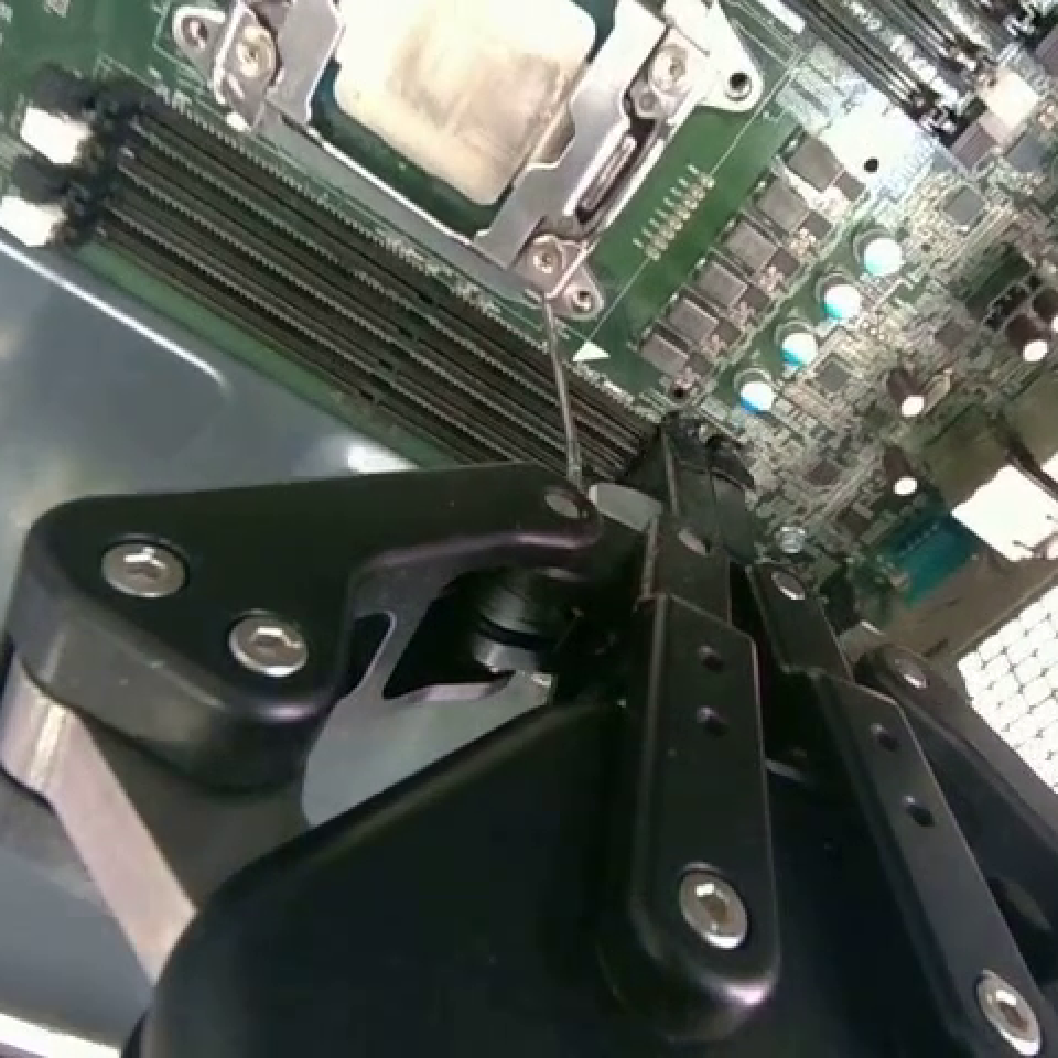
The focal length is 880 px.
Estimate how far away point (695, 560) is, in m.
0.12
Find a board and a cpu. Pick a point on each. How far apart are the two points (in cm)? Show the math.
Board: pixel (926, 142), depth ≈ 17.7 cm
Cpu: pixel (466, 78), depth ≈ 16.8 cm
Difference in the image plane ≈ 9.3 cm
Depth difference = 17.7 - 16.8 = 0.9 cm
Distance = √(difference in the image plane² + depth difference²) = √(9.3² + 0.9²) = 9.3 cm
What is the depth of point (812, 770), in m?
0.09
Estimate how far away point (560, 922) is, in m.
0.06
